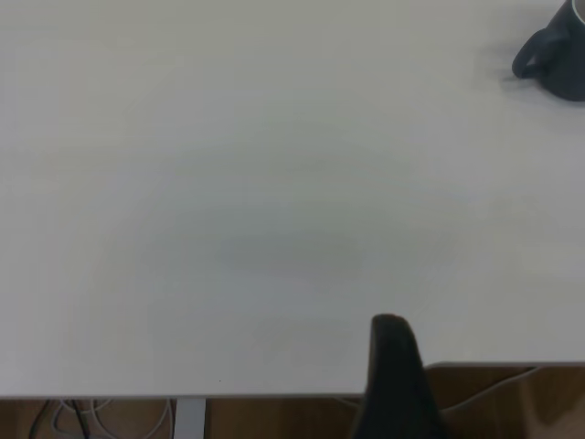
| the grey cup seen at column 558, row 59 / the surface at column 525, row 300 distance | 9.5 inches. |
| the grey cup seen at column 558, row 59 or the surface at column 532, row 416 farther away | The surface at column 532, row 416. |
| est. distance the surface at column 329, row 182 to the surface at column 177, row 397 | 9.4 inches. |
